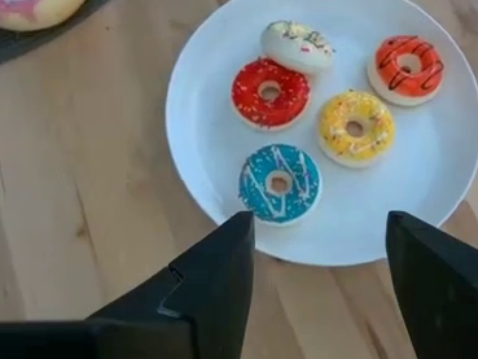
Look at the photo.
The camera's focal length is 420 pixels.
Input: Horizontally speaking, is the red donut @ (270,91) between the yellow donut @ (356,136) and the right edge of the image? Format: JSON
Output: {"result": "no"}
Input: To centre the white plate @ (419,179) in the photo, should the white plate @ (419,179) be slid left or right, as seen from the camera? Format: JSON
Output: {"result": "left"}
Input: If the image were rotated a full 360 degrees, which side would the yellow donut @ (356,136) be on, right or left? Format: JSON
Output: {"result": "right"}
